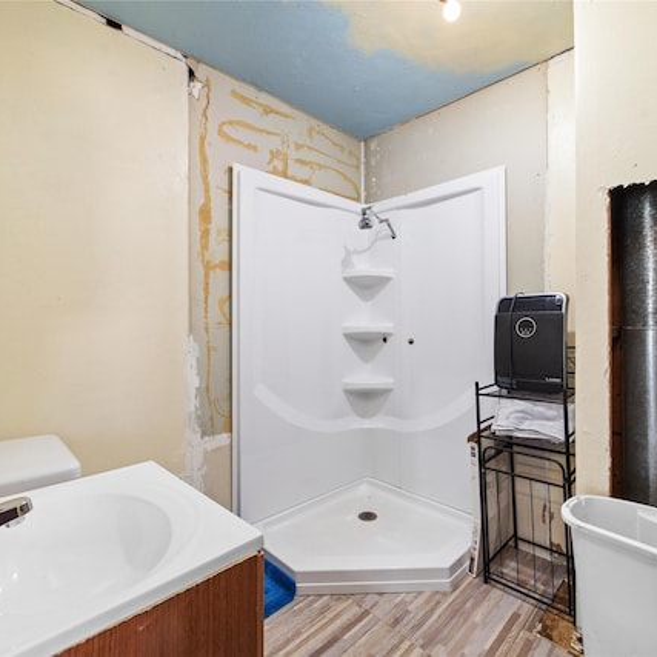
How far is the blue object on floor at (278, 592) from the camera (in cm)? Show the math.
Endpoints: (268, 559), (268, 618)
Physical size ~ 24.2 cm
Apparent size = 618 - 559 = 59 px
Focal length ~ 400 px
Distance = focal length * physical size / apparent size = 400 * 24.2 / 59 = 164.1 cm
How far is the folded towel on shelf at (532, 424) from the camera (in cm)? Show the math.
Endpoints: (492, 418), (574, 424)
Physical size ~ 33.0 cm
Apparent size = sqrt((574 - 492)**2 + (424 - 418)**2) = 82 px
Distance = focal length * physical size / apparent size = 400 * 33.0 / 82 = 161.0 cm
